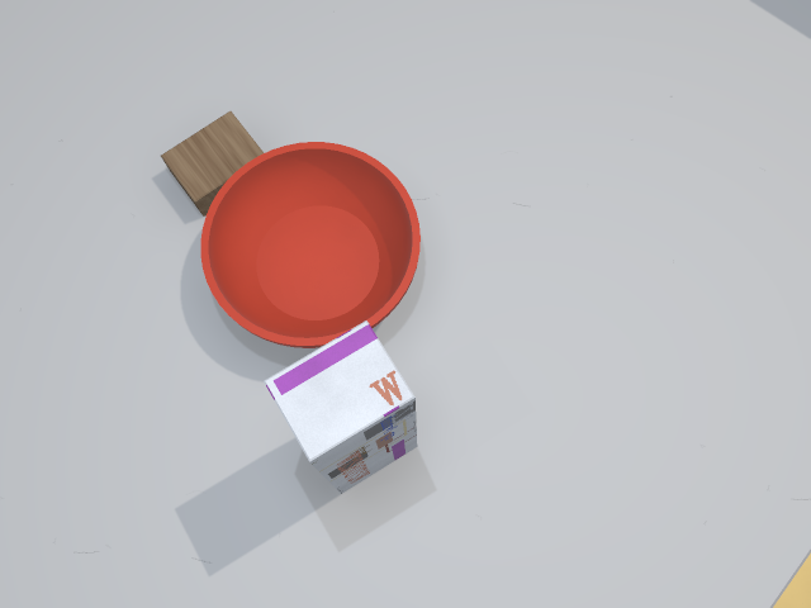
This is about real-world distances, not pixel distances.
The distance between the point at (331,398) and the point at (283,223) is 21.5 centimeters.
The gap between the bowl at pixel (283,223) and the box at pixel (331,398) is 2.7 centimeters.
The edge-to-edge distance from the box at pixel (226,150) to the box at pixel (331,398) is 16.8 centimeters.
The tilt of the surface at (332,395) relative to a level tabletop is 0°.
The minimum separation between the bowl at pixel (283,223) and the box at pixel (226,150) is 1.4 centimeters.
